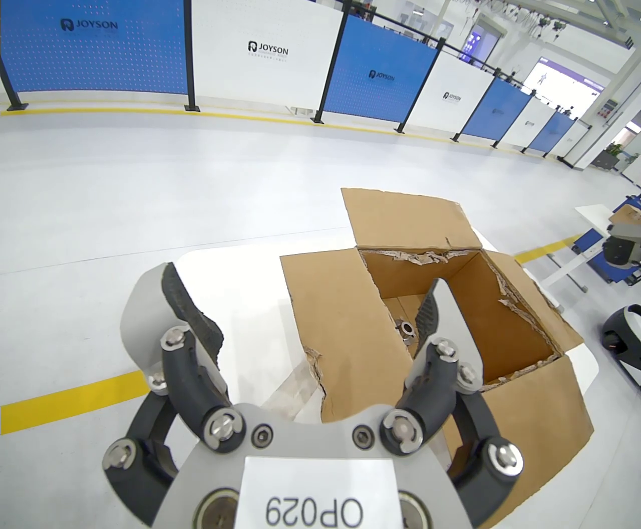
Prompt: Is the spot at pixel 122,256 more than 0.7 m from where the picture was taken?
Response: yes

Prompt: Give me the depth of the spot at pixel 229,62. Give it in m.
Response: 2.16

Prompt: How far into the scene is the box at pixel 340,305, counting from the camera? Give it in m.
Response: 0.30

